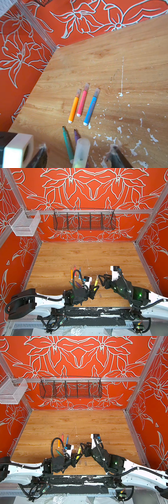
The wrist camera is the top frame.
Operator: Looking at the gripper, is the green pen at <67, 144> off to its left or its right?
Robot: Left
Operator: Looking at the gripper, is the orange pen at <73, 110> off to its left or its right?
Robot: Left
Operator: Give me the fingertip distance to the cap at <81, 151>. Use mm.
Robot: 37 millimetres
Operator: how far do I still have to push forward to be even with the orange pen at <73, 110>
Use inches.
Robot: 11.4 inches
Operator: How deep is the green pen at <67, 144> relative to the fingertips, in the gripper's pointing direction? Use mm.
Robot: 190 millimetres
